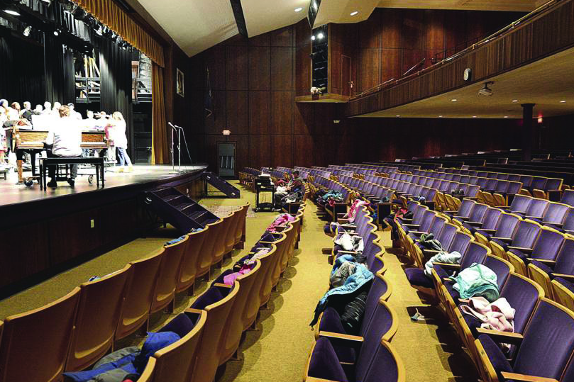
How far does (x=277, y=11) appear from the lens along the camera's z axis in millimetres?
13893

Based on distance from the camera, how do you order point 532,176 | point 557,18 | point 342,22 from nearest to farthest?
point 557,18 < point 532,176 < point 342,22

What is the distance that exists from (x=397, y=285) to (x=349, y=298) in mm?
1772

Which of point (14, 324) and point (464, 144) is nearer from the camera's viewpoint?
point (14, 324)

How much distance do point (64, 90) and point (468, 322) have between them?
12.2 m

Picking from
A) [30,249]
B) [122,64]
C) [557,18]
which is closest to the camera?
[30,249]

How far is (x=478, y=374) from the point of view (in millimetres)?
2303

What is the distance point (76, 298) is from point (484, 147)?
60.1 feet

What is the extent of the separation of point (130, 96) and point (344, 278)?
1182cm

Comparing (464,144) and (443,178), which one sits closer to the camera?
(443,178)

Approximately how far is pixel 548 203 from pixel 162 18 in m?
9.86

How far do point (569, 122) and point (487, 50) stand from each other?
1220 centimetres

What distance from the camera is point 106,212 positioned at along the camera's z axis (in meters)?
4.88

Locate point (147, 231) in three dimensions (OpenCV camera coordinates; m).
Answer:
(-2.05, 0.59, 6.08)

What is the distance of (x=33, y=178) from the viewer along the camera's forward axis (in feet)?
19.2

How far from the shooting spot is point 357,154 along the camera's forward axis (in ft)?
55.4

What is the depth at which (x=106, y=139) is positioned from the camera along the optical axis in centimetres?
774

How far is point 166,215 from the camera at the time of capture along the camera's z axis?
558 centimetres

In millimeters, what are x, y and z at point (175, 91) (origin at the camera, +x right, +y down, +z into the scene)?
(-3519, -3179, 13000)

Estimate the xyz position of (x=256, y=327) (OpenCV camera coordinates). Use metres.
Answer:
(-0.21, 0.96, 2.89)

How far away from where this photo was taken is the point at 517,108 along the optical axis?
12319mm

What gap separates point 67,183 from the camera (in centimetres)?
601

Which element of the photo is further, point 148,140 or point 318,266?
point 148,140
